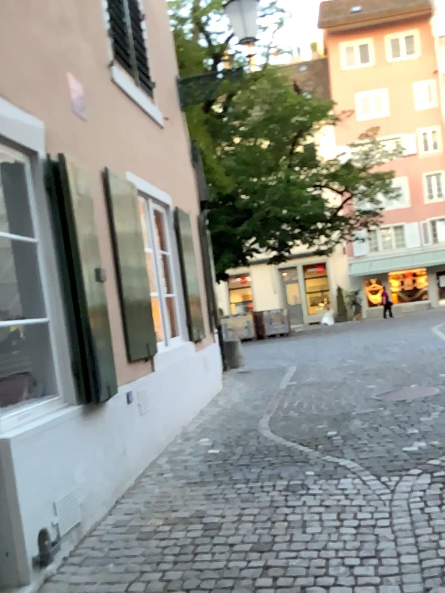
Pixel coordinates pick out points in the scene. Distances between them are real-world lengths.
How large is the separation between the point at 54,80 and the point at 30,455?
249 cm

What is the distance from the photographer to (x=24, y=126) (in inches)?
154

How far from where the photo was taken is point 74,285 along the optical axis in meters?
4.29

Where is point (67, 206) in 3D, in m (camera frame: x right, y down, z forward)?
(-0.94, -0.54, 4.30)

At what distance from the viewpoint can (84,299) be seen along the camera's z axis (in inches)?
173

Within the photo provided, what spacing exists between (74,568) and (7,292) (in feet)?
5.17

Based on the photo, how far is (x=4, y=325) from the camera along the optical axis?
407 centimetres

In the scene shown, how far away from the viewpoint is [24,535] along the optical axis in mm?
3341

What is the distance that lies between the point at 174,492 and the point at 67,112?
2.66 meters

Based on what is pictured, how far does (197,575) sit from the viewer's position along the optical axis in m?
3.25

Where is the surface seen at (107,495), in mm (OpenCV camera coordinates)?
(-751, 1301, 4522)

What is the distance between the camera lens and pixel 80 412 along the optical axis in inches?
167

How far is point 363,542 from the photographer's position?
135 inches

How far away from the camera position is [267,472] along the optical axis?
4.90m

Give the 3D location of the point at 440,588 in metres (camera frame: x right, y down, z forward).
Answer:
(0.91, 1.22, 2.81)
